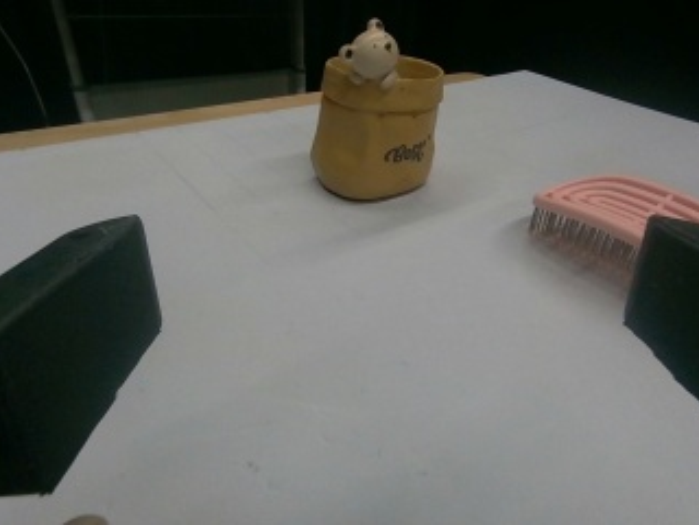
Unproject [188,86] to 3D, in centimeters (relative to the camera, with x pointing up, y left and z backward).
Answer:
(61.1, 55.6, -165.9)

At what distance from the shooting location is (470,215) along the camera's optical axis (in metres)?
0.307

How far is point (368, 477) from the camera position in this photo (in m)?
0.153

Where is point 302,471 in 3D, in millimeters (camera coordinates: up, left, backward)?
(-68, 15, -154)

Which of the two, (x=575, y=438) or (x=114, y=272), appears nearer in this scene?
(x=114, y=272)

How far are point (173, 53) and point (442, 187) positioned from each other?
1.545 metres

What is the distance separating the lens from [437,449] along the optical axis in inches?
6.42

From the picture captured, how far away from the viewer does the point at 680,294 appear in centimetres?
7.4

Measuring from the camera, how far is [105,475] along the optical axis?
0.150 metres

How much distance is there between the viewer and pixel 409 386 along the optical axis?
18.6 centimetres

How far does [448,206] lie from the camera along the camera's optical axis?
31.5 centimetres

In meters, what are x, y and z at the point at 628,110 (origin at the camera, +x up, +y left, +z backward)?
(0.174, -0.319, -0.526)

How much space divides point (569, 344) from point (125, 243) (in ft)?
0.635

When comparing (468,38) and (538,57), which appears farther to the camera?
(468,38)

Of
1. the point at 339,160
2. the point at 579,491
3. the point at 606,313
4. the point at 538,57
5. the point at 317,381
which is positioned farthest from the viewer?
the point at 538,57

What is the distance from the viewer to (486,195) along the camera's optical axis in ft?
1.086

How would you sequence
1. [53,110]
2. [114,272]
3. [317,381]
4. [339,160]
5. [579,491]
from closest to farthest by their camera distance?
[114,272] → [579,491] → [317,381] → [339,160] → [53,110]

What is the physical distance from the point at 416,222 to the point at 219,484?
0.193 m

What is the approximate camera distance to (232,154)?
36.7cm

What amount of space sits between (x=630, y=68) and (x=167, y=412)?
4.198ft

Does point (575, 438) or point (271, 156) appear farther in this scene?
point (271, 156)

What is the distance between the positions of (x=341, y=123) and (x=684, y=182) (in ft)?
0.953

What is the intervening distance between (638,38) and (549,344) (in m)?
1.166
